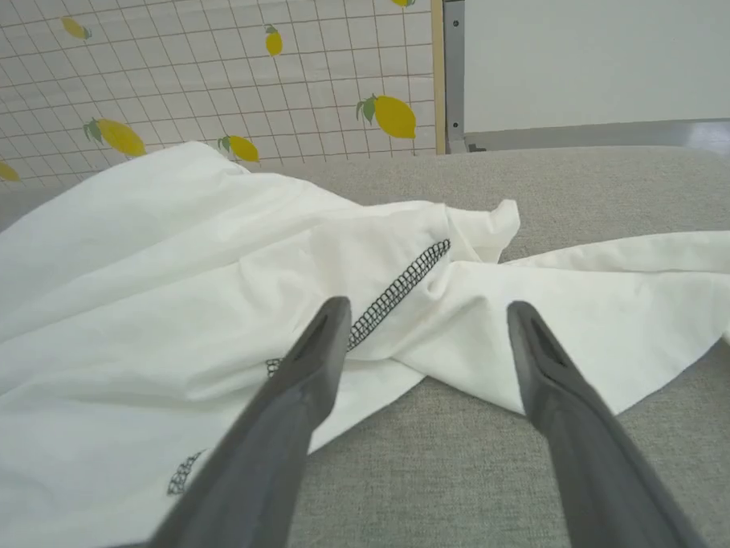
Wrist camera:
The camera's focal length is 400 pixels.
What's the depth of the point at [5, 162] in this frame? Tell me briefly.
Its depth is about 96.4 cm.
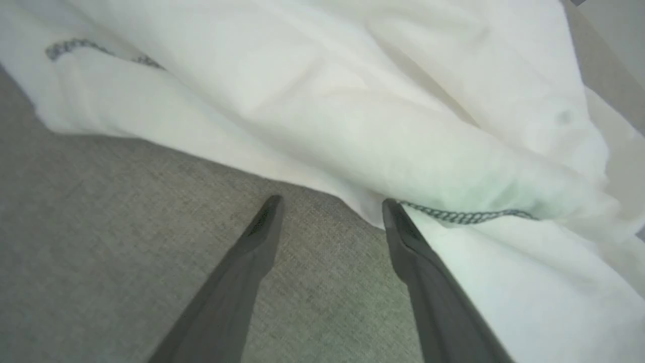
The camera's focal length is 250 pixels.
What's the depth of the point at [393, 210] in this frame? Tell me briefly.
Its depth is about 9.2 cm.
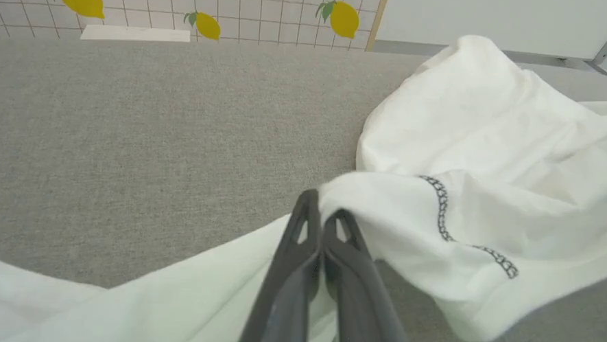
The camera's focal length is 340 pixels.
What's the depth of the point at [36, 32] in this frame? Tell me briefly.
Its depth is about 71.6 cm.
